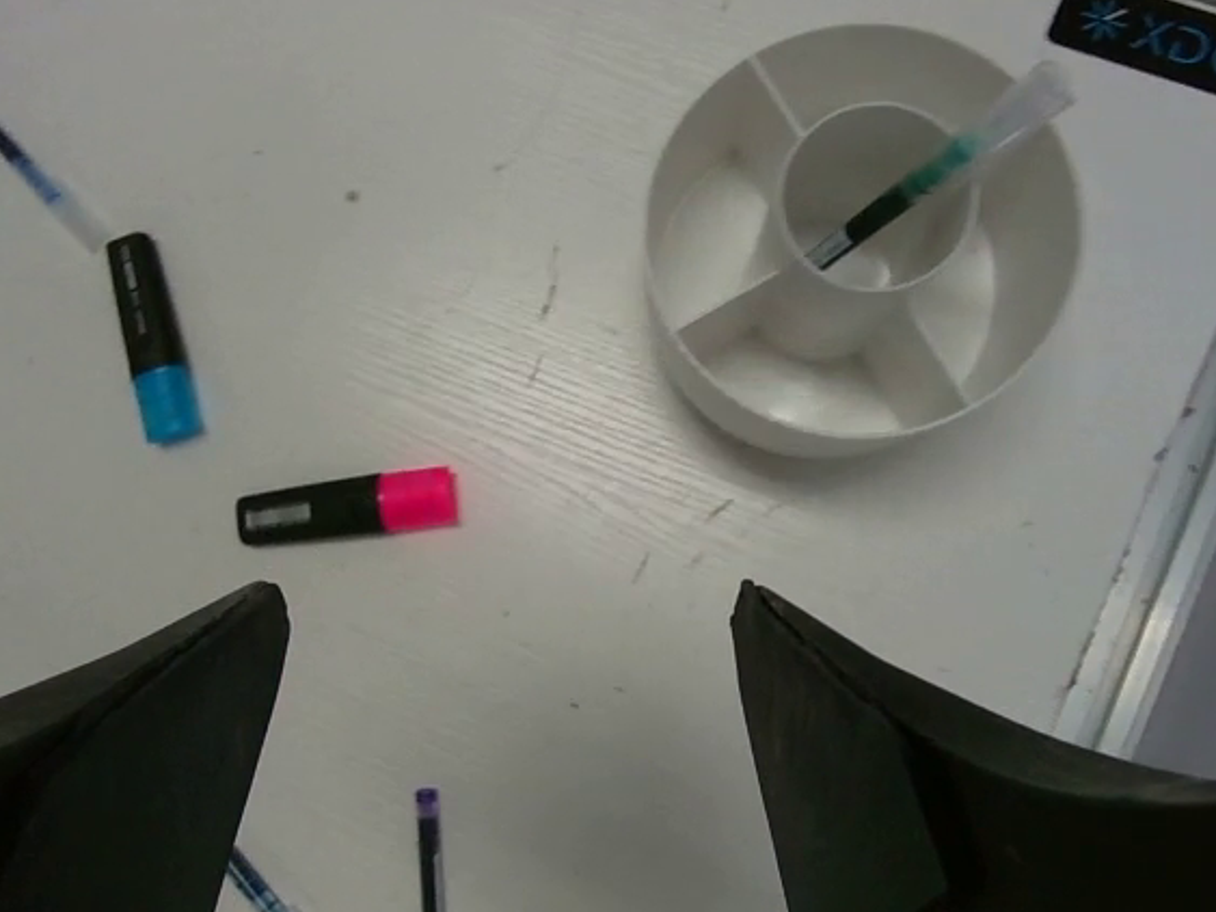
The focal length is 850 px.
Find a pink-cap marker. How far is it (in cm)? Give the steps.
Position in the image: (398, 500)
Edge pixels: (239, 519), (456, 495)
Apparent size = √((456 - 239)² + (519 - 495)²) = 218 px
True size ≈ 10.5 cm
Depth = focal length × true size / apparent size = 850 × 10.5 / 218 = 40.9 cm
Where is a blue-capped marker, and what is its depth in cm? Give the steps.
Position in the image: (163, 381)
Edge pixels: (129, 236), (176, 441)
Apparent size = √((176 - 129)² + (441 - 236)²) = 210 px
True size ≈ 10.7 cm
Depth = focal length × true size / apparent size = 850 × 10.7 / 210 = 43.3 cm
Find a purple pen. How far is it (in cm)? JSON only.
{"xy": [426, 800], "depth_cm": 38.8}
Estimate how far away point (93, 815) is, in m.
0.088
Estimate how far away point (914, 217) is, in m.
0.304
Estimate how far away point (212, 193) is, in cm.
42.5
